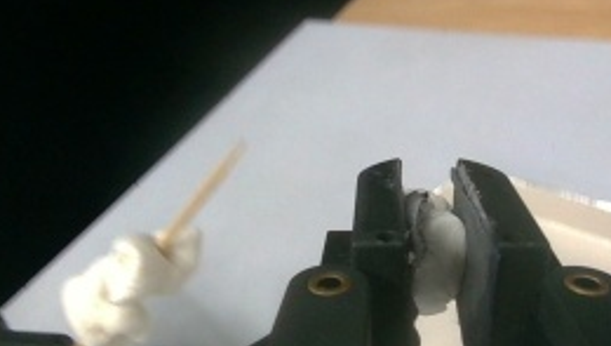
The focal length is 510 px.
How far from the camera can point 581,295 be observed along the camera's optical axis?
0.064 m

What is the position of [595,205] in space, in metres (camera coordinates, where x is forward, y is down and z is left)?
(0.216, 0.015, -0.132)

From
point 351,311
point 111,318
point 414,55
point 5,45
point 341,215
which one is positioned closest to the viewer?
point 351,311

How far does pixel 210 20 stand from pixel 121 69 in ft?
0.651

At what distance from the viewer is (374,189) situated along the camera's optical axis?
94 millimetres

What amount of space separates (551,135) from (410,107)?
11.4 cm

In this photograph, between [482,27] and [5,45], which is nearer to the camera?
[482,27]

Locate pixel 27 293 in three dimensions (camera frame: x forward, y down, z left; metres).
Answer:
(0.480, 0.105, 0.239)

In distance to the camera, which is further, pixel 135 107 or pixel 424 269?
pixel 135 107

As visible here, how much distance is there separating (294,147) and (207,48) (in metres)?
0.683

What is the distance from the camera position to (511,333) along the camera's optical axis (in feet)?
0.247

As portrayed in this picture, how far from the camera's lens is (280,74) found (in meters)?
0.520

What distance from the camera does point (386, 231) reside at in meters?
0.080

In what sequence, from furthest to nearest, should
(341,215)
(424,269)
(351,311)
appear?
1. (341,215)
2. (424,269)
3. (351,311)

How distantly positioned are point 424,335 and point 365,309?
0.191 meters

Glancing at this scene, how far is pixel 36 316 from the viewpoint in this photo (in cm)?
44.5

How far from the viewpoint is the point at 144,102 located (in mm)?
982

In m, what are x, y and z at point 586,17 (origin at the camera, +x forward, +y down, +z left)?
(0.364, -0.119, -0.214)

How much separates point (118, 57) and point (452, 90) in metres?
0.739

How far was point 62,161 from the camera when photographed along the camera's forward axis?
0.919m

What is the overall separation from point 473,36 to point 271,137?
18.6 centimetres

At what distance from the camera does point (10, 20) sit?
2.791 ft
